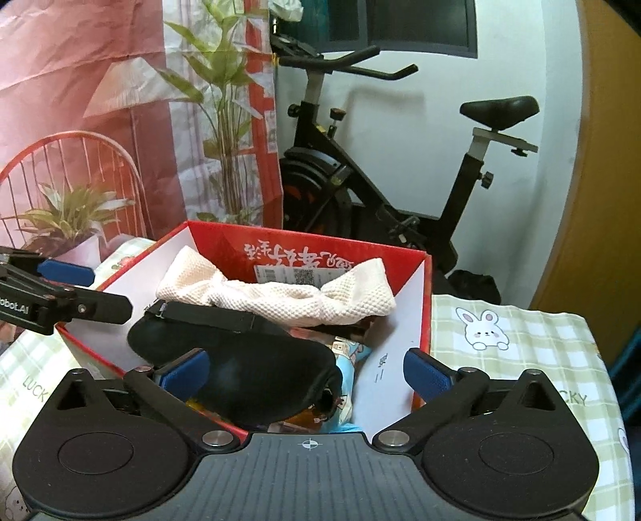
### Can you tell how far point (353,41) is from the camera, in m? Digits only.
1.045

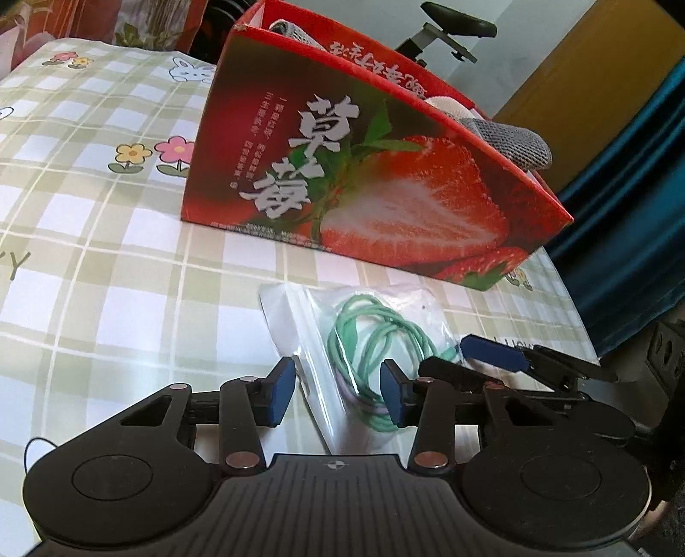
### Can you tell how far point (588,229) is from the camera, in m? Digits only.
0.721

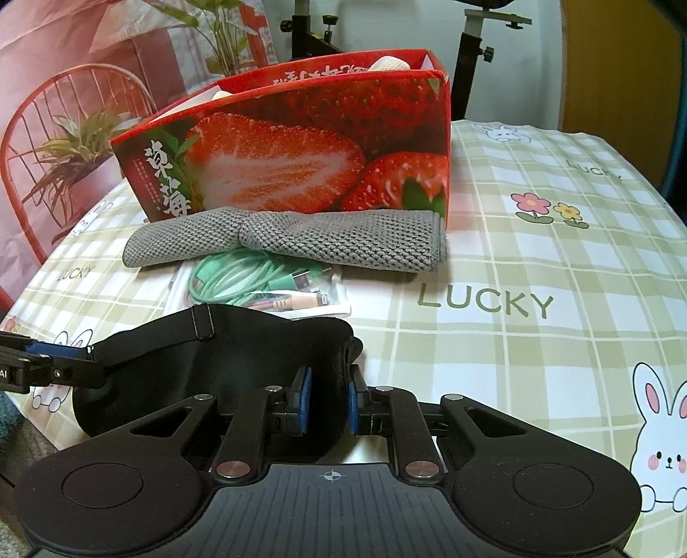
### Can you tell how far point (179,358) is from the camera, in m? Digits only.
0.164

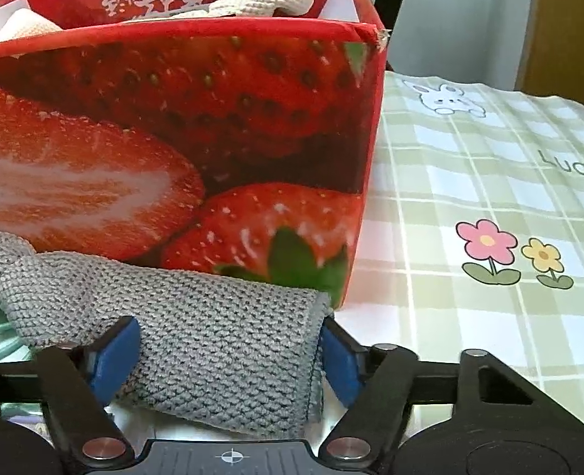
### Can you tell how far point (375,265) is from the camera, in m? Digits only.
0.218

